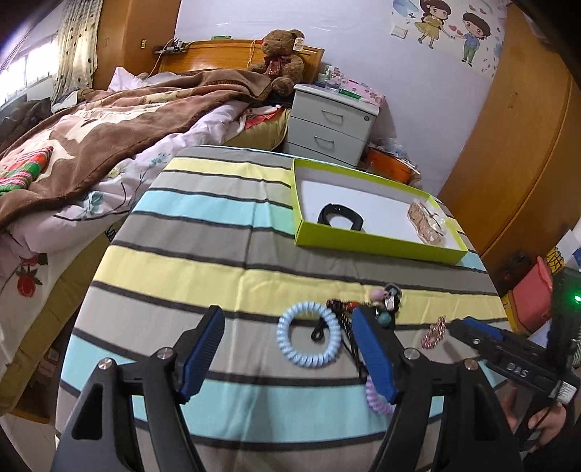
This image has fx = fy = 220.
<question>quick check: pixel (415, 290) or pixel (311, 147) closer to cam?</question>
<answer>pixel (415, 290)</answer>
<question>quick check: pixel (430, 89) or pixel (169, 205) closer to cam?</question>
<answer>pixel (169, 205)</answer>
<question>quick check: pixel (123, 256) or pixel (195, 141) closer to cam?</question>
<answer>pixel (123, 256)</answer>
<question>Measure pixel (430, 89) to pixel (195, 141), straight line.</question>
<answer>1.358 metres</answer>
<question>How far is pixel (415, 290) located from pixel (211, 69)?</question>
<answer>1.722 metres</answer>
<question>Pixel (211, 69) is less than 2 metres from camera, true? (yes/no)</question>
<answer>yes</answer>
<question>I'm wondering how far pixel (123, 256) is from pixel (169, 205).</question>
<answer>0.087 metres</answer>
